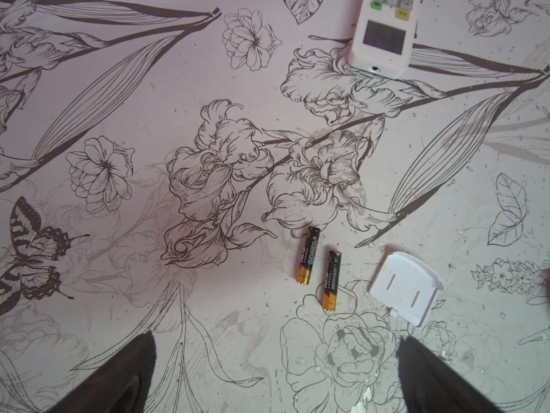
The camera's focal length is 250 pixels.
For my lab report, what is the width of the white battery cover? 5.1 centimeters.
Work out how far the white battery cover is from the camera's viewpoint. 20.4 centimeters.
